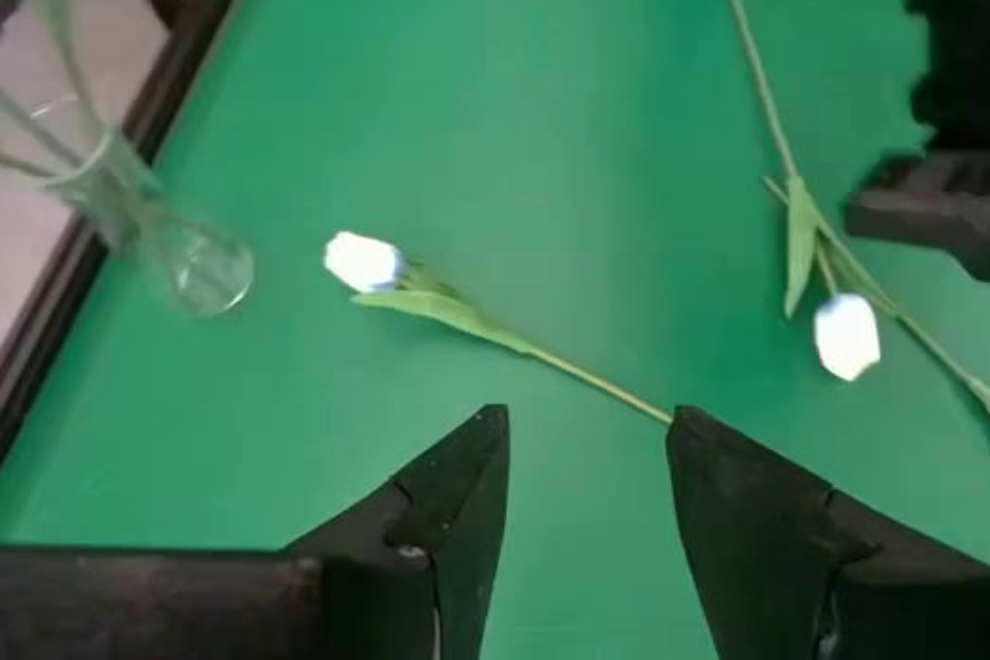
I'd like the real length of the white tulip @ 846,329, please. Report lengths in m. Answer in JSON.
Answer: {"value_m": 0.054}
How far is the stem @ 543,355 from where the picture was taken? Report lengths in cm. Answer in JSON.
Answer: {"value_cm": 38.7}
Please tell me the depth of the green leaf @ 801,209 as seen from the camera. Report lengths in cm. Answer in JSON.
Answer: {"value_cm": 41.1}
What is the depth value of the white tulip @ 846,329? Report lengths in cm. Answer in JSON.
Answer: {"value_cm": 37.0}
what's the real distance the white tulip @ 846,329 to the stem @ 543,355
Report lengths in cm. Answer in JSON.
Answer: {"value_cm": 18.5}
